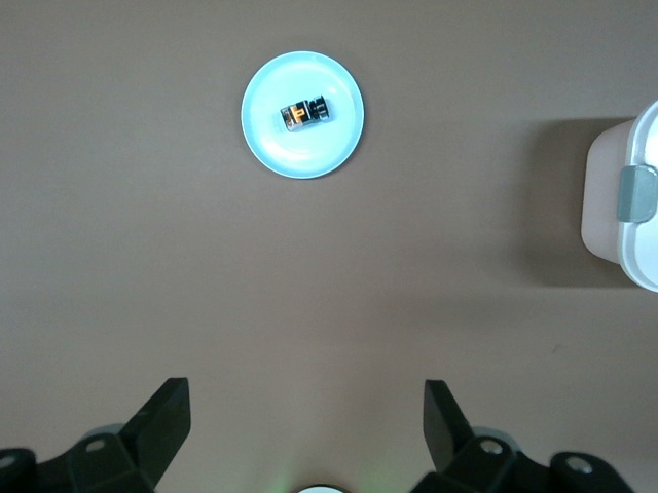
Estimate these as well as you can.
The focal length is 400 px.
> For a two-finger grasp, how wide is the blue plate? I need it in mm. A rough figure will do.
184 mm
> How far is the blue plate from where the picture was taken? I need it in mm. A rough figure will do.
616 mm
